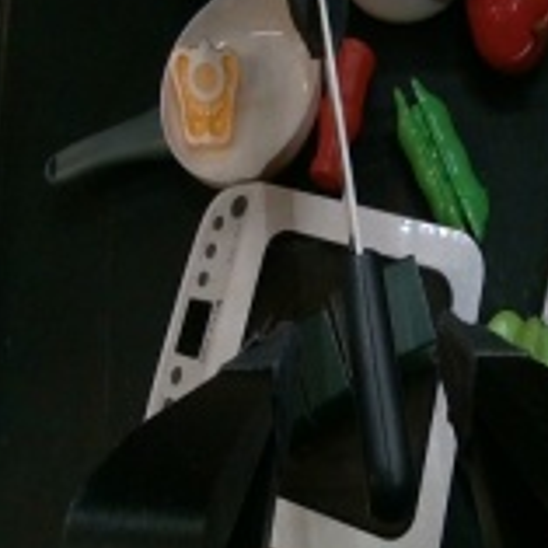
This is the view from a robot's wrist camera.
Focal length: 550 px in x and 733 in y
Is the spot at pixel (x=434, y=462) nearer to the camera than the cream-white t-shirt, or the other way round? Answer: No cream-white t-shirt in view, so I can't say.
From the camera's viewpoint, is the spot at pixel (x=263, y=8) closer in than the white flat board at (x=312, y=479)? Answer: No
